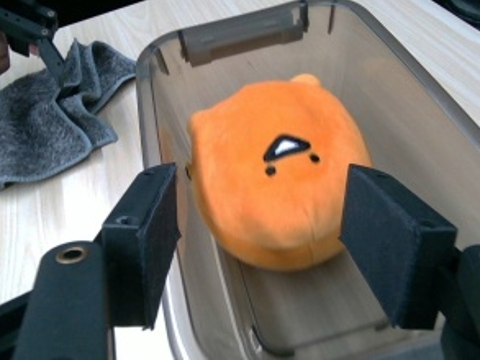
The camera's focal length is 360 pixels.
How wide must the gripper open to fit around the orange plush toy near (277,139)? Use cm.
~11.0cm.
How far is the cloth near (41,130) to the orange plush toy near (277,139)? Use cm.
~27.4cm.
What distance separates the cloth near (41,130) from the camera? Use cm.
~36.9cm.
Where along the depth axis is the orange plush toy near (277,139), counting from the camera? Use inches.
~8.2in.
